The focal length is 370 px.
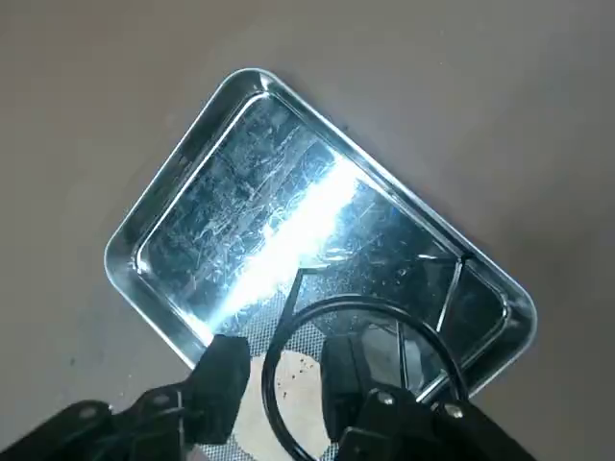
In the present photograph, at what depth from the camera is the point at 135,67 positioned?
0.985 feet

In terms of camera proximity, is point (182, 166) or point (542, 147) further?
point (182, 166)

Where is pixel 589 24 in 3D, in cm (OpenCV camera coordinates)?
(16.9, -12.7, 22.4)

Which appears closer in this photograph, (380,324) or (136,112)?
(380,324)

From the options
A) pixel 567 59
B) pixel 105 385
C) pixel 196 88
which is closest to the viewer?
pixel 567 59

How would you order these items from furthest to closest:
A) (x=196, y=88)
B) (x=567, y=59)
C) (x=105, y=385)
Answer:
(x=105, y=385) → (x=196, y=88) → (x=567, y=59)

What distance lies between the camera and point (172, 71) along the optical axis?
0.960ft

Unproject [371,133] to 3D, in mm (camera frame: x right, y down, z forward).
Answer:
(42, -70, 259)

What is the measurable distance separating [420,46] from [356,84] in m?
0.048

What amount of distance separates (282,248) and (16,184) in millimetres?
262

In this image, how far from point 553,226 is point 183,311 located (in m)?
0.278

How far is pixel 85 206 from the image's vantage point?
0.322 m

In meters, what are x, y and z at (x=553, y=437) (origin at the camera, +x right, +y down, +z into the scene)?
(0.161, 0.135, 0.244)

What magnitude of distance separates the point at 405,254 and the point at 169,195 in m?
0.188

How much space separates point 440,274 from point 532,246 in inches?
2.37

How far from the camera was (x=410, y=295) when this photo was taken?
0.260 meters

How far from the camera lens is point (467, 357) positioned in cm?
25.3

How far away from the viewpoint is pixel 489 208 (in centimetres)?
24.4

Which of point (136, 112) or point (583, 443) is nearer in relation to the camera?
point (583, 443)

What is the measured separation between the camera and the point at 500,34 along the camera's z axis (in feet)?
0.773

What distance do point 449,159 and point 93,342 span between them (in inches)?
13.07

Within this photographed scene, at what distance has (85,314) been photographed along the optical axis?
0.330 metres

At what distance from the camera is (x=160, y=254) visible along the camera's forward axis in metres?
0.306
